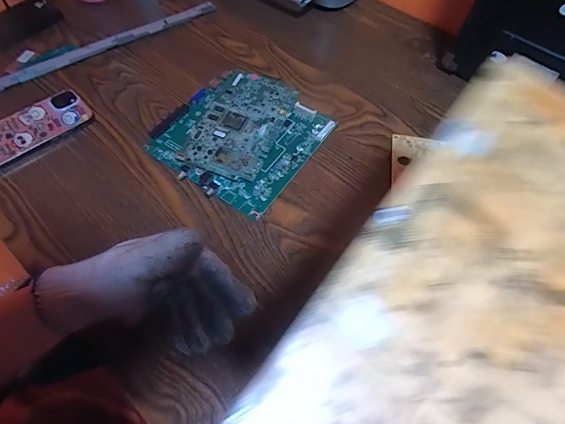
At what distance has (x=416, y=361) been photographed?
19.0 centimetres

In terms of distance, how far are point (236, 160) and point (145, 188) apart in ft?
0.409

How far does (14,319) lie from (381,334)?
0.281m

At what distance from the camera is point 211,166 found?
43.2 centimetres

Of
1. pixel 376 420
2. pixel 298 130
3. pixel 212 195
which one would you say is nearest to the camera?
pixel 376 420

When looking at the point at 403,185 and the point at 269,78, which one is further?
the point at 269,78

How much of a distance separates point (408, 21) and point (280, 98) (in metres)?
0.280

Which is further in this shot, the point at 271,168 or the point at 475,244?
the point at 271,168

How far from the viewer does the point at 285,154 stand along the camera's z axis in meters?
0.452

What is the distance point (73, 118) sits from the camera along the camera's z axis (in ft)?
1.574

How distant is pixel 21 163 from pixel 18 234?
0.347ft

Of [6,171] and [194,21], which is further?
[194,21]

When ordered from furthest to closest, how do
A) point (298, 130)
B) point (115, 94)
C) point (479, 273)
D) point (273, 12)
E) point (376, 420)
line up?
point (273, 12)
point (115, 94)
point (298, 130)
point (479, 273)
point (376, 420)

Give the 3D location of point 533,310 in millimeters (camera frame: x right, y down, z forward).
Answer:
(143, 56, 205)

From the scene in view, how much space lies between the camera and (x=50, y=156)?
0.457 meters

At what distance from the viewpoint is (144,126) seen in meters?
0.482

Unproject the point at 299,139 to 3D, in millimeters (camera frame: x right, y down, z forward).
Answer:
(22, -95, 465)

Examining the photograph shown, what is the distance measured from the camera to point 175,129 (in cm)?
47.4

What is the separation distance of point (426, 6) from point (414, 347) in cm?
57.7

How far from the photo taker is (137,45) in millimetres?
578

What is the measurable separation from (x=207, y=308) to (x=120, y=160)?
272 millimetres

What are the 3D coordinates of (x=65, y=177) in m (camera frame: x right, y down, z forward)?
(-0.283, -0.045, 0.452)

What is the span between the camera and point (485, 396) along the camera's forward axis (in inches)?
7.40
